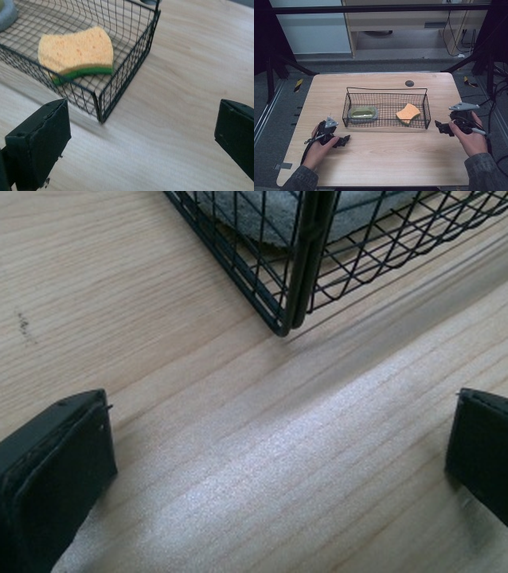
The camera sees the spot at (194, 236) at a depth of 5 in.
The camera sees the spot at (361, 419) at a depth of 4 in.
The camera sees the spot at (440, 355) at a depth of 5 in.
